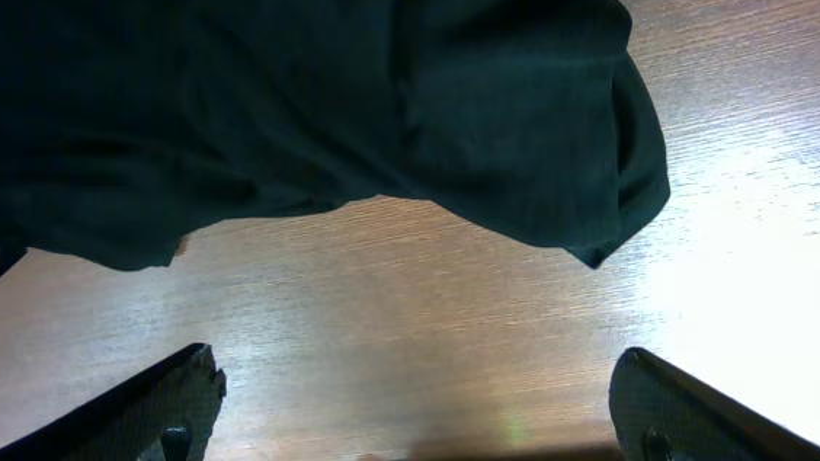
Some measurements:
sideways move needed to align with the black garment at pixel (207, 80)?
Options: left: 127 mm | right: 127 mm
left: 127 mm
